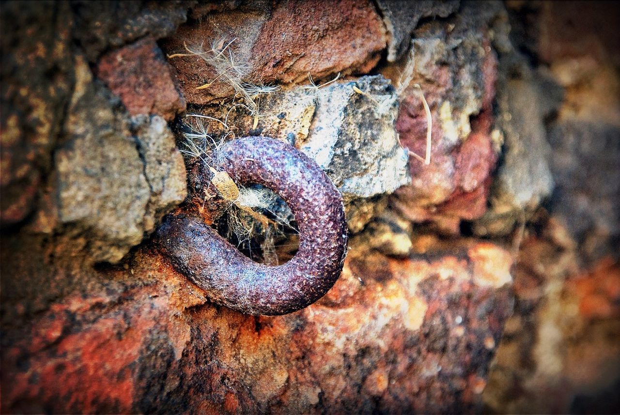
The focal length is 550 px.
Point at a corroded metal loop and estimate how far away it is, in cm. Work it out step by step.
Location: (243, 270)
Edges: (208, 293), (325, 174)
Size in the image = sqrt((325 - 208)^2 + (293 - 174)^2) = 167 px
True size ≈ 7.0 cm
Distance = focal length * true size / size in the image = 550 * 7.0 / 167 = 23.1 cm
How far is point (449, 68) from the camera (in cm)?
28.9
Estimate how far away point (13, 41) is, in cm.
19.7
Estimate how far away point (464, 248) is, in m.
0.32
